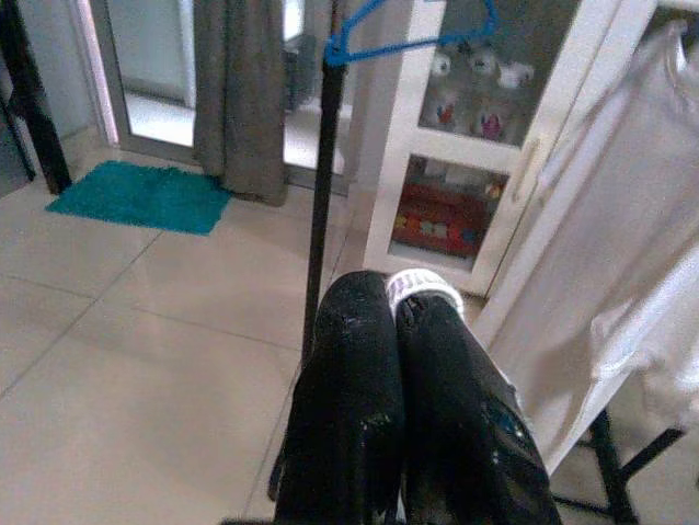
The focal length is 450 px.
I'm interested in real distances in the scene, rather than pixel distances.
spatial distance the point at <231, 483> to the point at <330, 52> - 74.9 cm
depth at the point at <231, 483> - 81.8 cm
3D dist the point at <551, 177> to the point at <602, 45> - 38.1 cm
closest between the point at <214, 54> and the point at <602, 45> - the point at <602, 45>
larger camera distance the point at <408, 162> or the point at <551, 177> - the point at <408, 162>
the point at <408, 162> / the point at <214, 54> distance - 59.6 cm
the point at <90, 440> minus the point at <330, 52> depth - 37.9 cm
